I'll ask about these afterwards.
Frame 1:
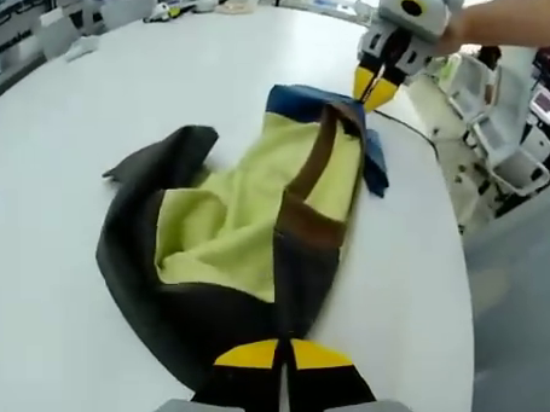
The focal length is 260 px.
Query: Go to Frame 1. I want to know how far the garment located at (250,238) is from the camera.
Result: 16.9 cm.
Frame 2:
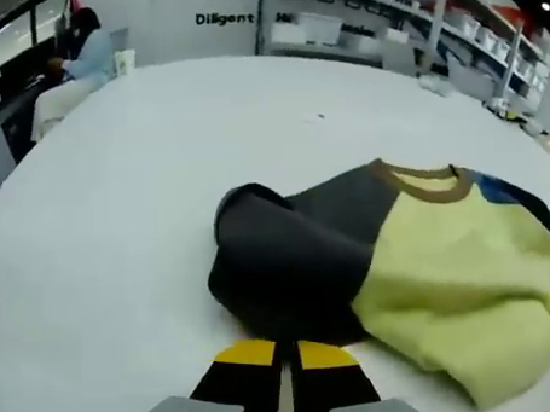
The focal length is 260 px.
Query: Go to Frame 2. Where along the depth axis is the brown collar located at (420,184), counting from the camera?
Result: 23.3 cm.
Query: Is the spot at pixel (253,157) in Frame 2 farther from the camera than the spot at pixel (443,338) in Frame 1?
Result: Yes.
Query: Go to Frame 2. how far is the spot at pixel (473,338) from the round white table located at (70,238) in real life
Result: 28.9 cm.
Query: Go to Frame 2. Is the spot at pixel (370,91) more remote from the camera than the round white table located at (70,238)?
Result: Yes.
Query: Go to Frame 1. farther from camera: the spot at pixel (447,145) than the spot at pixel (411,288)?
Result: Yes.
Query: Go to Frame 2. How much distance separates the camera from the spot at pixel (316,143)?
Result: 28.6 cm.
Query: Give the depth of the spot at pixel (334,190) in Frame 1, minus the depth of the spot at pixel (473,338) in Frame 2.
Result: 11.5 cm.
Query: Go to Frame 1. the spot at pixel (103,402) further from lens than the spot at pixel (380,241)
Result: No.
